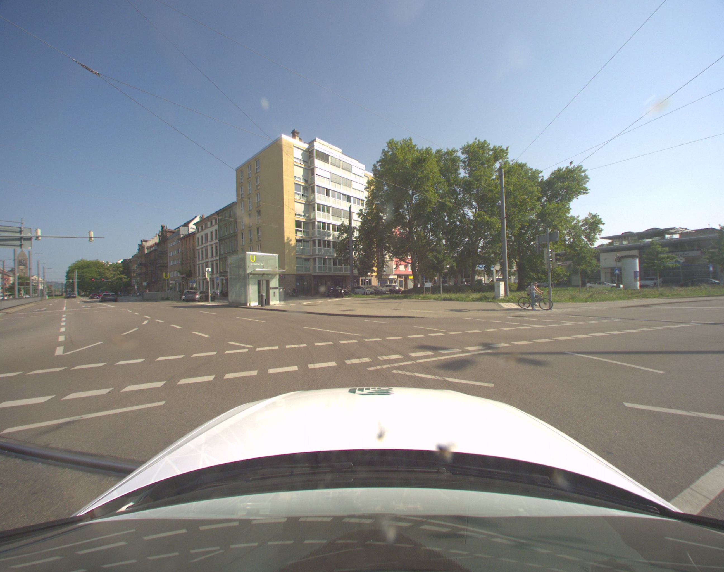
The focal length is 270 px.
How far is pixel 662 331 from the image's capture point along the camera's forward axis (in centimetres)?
693

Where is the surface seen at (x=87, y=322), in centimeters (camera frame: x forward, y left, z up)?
(1121, 1159, -155)

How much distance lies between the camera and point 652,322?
8485mm

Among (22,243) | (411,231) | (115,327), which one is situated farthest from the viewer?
(411,231)

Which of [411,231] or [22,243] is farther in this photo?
[411,231]

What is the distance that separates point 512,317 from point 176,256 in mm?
87818

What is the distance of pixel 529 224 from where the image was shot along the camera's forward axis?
36251mm

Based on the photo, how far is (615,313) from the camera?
11.3 metres

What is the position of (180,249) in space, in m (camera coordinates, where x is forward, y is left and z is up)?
(71.54, 49.31, 8.99)

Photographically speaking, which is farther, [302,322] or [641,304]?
[641,304]

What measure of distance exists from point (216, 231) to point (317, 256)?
2806 centimetres

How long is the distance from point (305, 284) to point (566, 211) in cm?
3903

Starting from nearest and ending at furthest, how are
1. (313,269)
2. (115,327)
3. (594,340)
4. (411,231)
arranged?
1. (594,340)
2. (115,327)
3. (411,231)
4. (313,269)

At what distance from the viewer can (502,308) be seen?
47.1 ft

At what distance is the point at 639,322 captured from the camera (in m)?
8.49

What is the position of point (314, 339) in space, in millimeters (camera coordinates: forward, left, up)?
(6602, 1281, -1332)

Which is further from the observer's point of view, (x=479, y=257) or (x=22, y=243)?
(x=479, y=257)

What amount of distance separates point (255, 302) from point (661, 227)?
69.8 m

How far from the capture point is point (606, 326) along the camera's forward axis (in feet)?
25.7

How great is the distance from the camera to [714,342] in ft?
18.2

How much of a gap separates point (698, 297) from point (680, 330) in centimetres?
1734

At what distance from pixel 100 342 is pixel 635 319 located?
1622cm

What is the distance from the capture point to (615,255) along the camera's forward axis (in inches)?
1979
